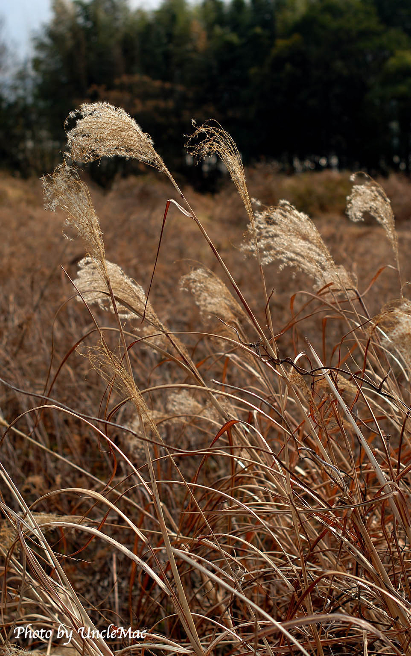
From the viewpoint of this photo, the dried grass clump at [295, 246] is 50 inches away.
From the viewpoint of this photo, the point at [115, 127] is 40 inches away.
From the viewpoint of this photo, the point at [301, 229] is 50 inches away.
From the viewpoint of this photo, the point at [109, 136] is 40 inches away.
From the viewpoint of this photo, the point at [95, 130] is 40 inches away.
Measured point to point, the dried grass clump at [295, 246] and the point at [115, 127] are 17 inches apart.
